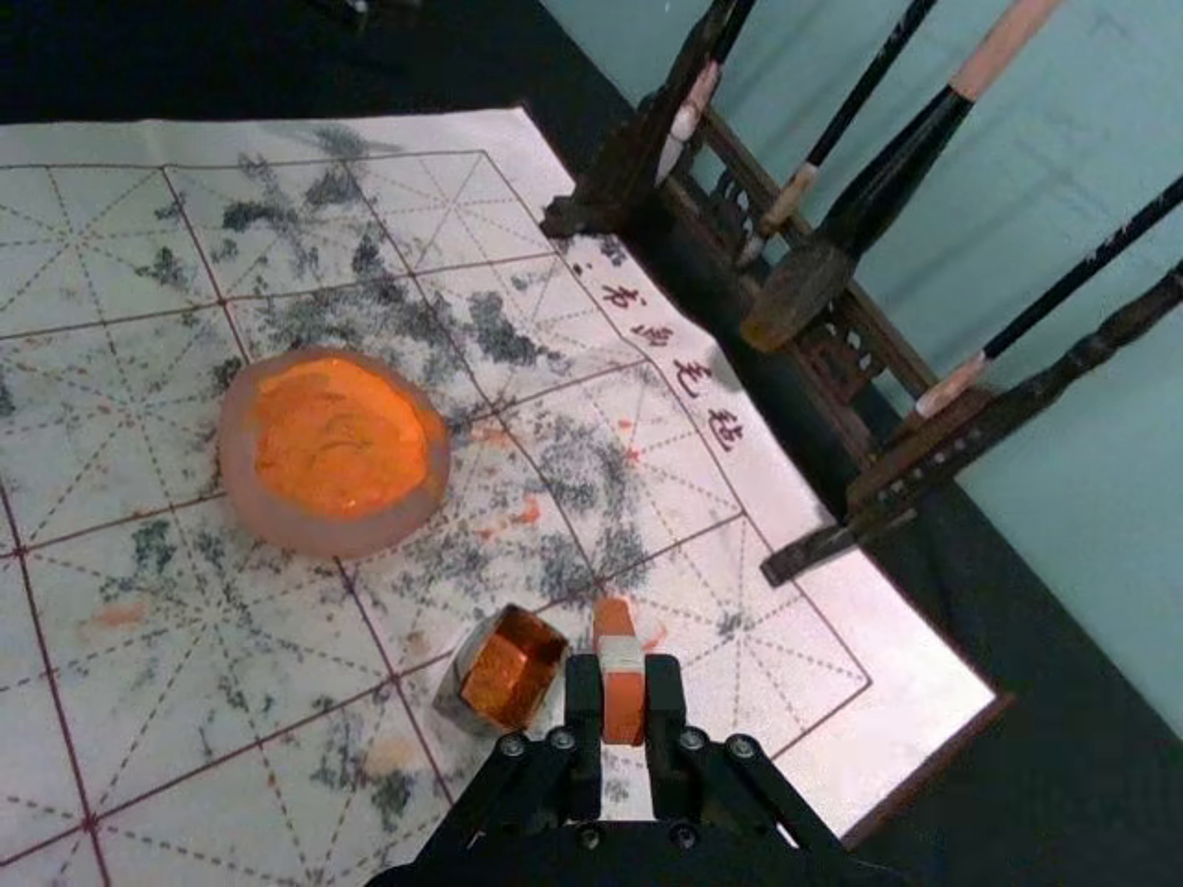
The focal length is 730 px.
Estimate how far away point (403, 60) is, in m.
0.514
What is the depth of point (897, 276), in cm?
45.5
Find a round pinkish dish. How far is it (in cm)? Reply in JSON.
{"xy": [317, 533], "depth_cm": 28.4}
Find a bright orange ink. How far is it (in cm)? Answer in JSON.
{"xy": [331, 438], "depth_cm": 30.7}
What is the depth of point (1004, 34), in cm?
24.9
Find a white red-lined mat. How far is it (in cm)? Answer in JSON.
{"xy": [925, 695], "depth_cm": 34.4}
